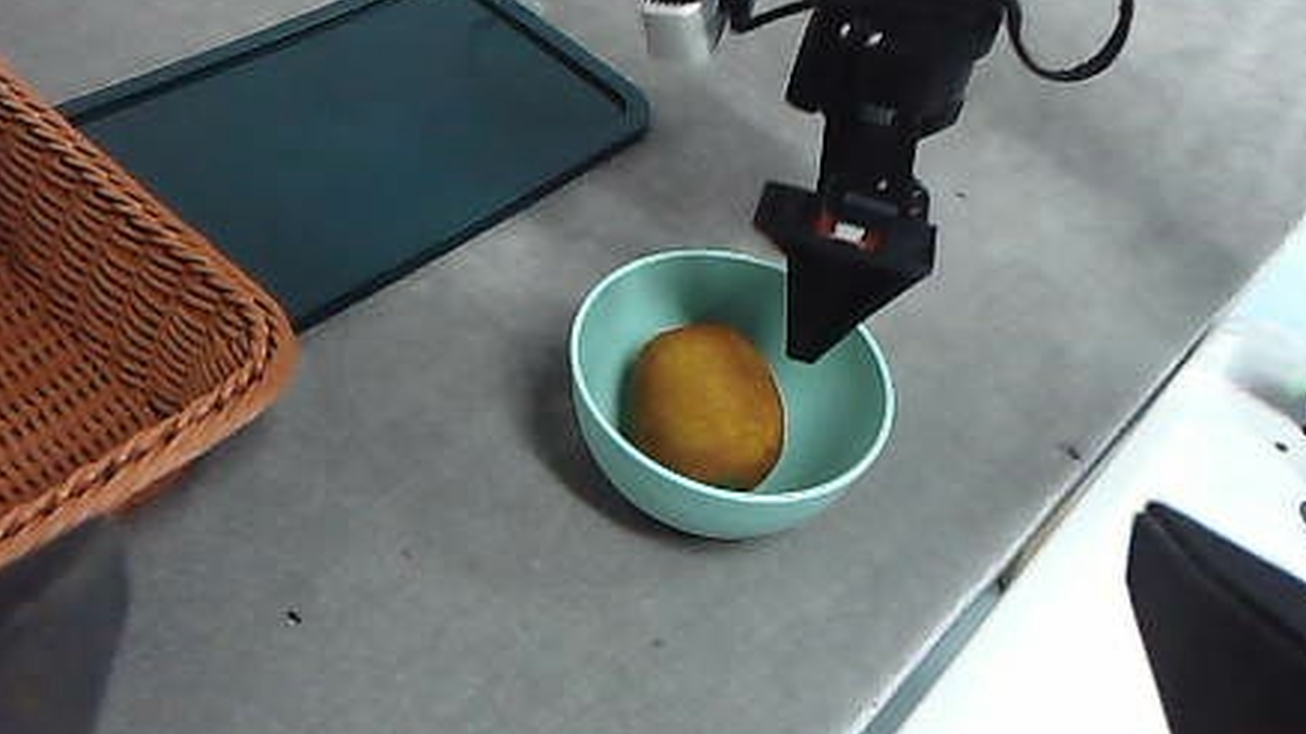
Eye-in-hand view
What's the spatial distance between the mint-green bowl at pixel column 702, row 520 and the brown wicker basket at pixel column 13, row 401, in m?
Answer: 0.243 m
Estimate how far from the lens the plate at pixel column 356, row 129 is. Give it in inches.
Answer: 24.6 in
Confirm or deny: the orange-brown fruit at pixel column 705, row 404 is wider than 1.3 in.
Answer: yes
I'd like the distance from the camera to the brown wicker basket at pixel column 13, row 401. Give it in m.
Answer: 0.474 m
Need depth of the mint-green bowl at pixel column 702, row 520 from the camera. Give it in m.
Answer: 0.470 m
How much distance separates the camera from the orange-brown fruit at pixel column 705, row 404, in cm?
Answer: 48.6 cm
